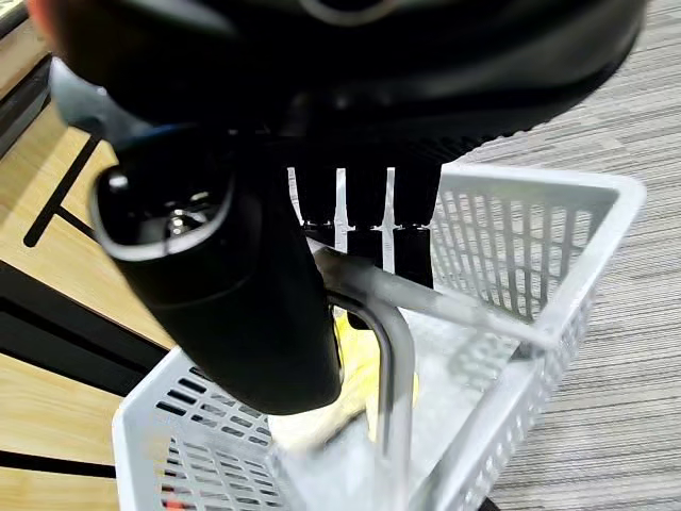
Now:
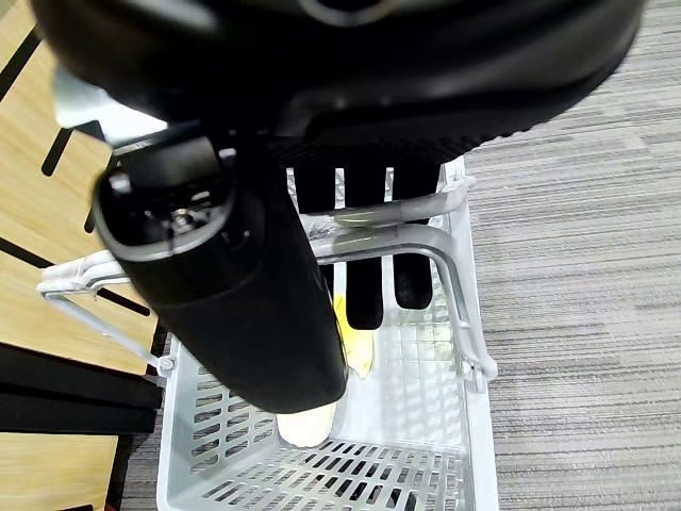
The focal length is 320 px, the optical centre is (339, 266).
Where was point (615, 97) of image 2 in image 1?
[590, 110]
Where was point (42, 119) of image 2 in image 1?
hidden
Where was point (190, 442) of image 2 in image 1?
hidden
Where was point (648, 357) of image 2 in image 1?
[649, 319]
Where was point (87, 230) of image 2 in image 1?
hidden
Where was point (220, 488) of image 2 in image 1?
hidden
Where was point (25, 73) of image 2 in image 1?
hidden
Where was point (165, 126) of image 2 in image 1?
moved
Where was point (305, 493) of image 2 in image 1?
hidden
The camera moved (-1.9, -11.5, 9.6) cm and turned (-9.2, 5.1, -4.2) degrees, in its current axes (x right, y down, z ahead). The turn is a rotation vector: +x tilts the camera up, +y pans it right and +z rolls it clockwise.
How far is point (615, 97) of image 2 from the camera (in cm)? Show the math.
Match in image 1: (590, 110)
Lens distortion: small
Without the rotation = (590, 110) rotated by (9.2, -5.1, 4.2) degrees = (579, 73)
Disparity in x = 579 - 615 = -36 px
Pixels from centre = 579 - 339 = 240 px
Depth = (focal length * move right - pixels from centre * move ahead) / disparity = (320 * (-1.9) - 240 * 9.6) / (-36) = (-608 - 2304) / (-36) = -2912 / (-36) = 80.9 cm
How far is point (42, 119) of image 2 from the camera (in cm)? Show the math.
Match in image 1: hidden, so can't triangulate
Depth by eye ≈ 47.6 cm
